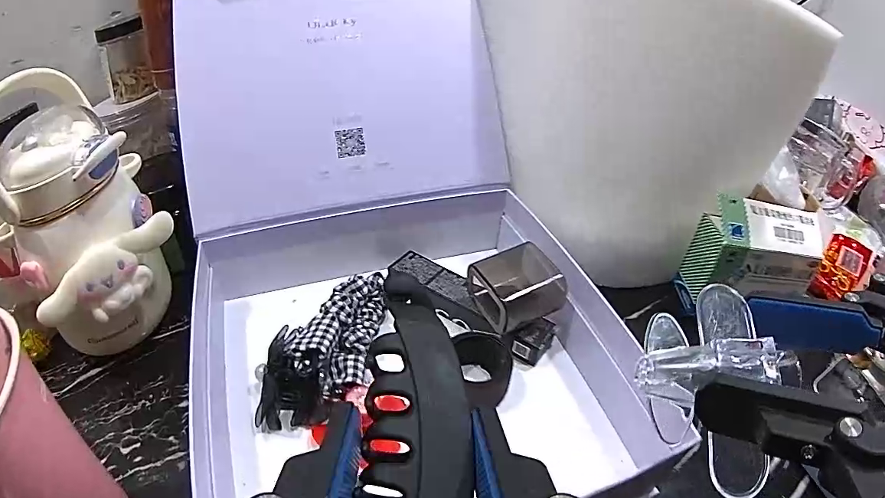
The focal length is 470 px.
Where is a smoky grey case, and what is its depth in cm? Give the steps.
Location: (516, 287)
Opposite edges: (475, 305), (556, 267)
Size in the image = √((556 - 475)² + (305 - 267)²) = 89 px
Physical size ≈ 5.3 cm
Distance = focal length × physical size / size in the image = 470 × 5.3 / 89 = 28.0 cm
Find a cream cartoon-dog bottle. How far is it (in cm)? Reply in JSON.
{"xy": [83, 237], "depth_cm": 21.7}
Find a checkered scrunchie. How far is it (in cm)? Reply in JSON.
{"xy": [344, 322], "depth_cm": 26.9}
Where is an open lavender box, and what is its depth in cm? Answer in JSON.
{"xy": [229, 391], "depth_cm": 26.6}
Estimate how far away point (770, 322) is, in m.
0.135
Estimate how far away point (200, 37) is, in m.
0.263
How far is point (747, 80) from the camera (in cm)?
21.8
